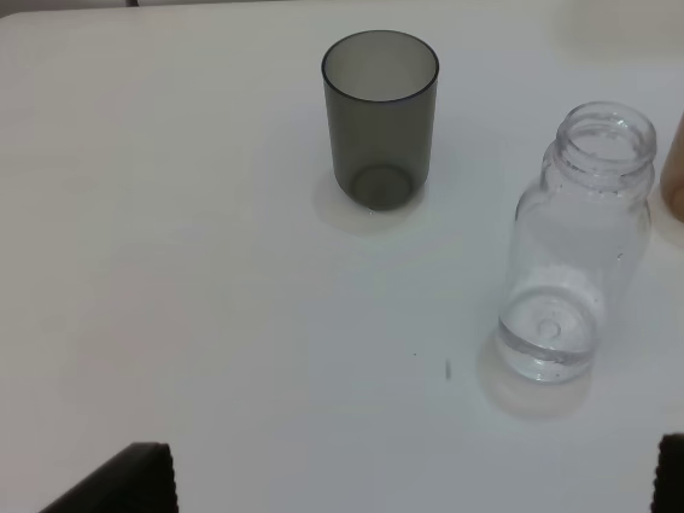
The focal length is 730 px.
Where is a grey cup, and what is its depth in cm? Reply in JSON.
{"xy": [379, 74], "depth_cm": 46.2}
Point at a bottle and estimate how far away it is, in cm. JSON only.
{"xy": [583, 225], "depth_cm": 32.2}
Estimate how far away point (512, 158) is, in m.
0.515
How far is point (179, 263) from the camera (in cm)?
45.5
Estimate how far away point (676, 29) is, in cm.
61.4
